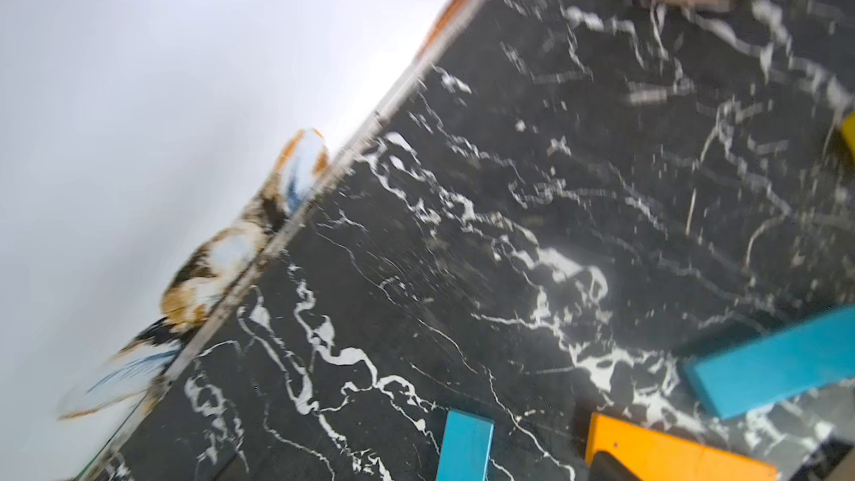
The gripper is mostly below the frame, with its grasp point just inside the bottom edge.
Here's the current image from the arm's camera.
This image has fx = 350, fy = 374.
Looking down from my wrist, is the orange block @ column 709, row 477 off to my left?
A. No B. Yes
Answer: A
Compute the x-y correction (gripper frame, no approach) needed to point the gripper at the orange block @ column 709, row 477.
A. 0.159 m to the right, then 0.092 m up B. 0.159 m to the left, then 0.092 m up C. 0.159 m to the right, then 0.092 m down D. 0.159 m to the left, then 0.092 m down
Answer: C
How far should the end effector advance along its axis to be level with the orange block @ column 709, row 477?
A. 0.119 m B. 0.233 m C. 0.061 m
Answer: C
